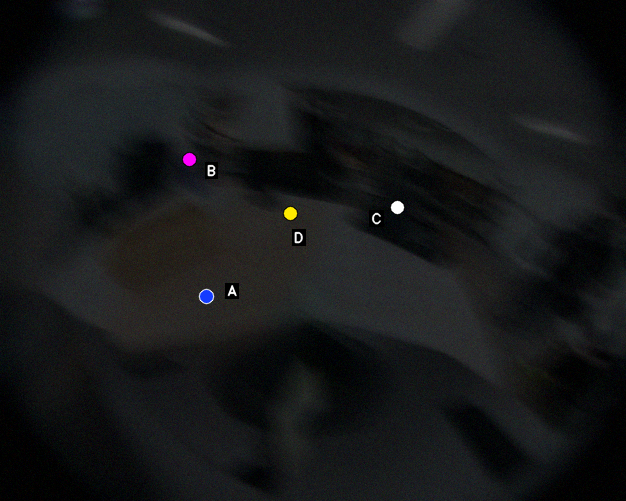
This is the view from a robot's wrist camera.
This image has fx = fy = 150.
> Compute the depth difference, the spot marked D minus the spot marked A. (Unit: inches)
10.2 in.
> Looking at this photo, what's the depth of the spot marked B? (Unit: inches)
16.4 in.
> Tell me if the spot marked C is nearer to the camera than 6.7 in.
No.
